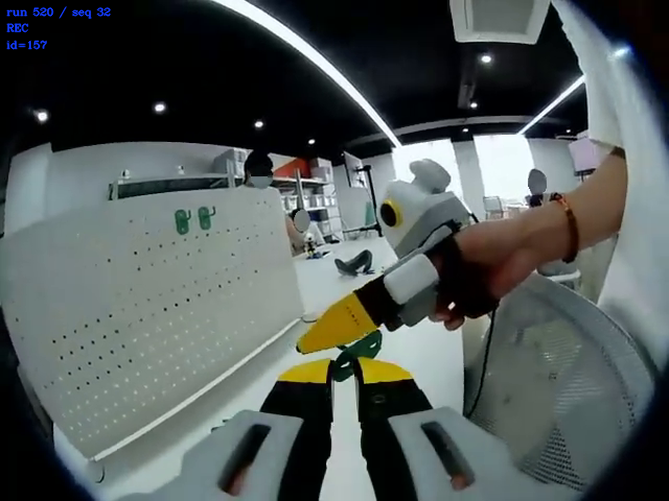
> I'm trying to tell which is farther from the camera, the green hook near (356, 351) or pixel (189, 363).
Probably pixel (189, 363).
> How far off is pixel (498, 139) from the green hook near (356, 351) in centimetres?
Estimated: 602.1 cm.
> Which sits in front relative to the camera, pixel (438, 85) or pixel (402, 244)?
Pixel (402, 244) is in front.
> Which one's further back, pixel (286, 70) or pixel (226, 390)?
Probably pixel (286, 70).
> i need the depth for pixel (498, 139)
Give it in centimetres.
I'd say 376.8 cm.
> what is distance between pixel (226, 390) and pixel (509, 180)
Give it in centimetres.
It comes to 589.2 cm.
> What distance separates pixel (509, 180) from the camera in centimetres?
385.6 cm from the camera.
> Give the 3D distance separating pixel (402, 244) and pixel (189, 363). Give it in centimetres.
Approximately 40.1 cm.
